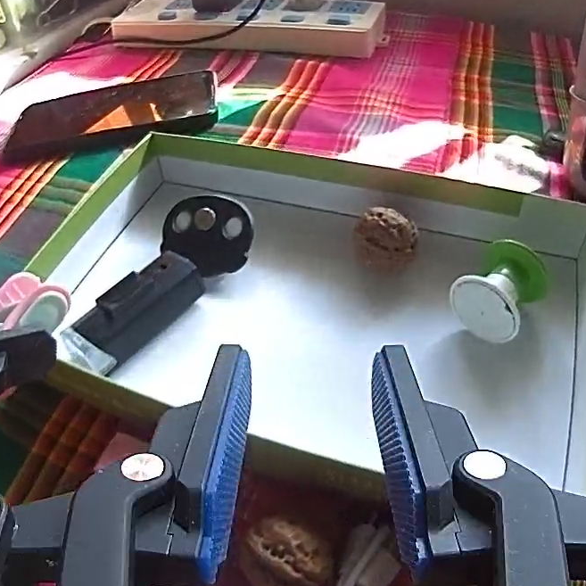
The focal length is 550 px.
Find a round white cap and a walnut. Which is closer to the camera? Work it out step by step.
Round white cap: pixel (485, 308), depth ~ 21.4 cm
Walnut: pixel (386, 239), depth ~ 24.3 cm
Comparison: 21.4 < 24.3
Closer: round white cap
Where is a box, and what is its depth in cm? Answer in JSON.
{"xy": [311, 316], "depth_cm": 24.4}
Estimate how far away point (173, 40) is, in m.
0.48
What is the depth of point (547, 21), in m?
0.49
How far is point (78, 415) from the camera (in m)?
0.21
